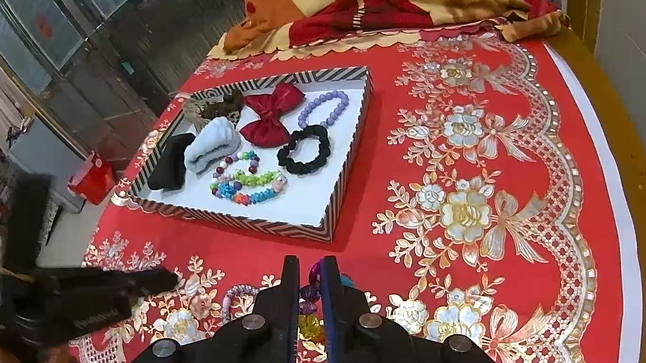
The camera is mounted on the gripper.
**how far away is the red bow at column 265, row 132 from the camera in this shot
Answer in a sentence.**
The camera is separated from the red bow at column 265, row 132 by 37.3cm.

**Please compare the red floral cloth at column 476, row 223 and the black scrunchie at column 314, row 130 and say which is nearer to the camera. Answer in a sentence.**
Between the red floral cloth at column 476, row 223 and the black scrunchie at column 314, row 130, the one that comes first in depth is the red floral cloth.

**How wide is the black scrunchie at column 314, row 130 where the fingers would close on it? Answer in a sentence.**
The black scrunchie at column 314, row 130 has a width of 6.3cm.

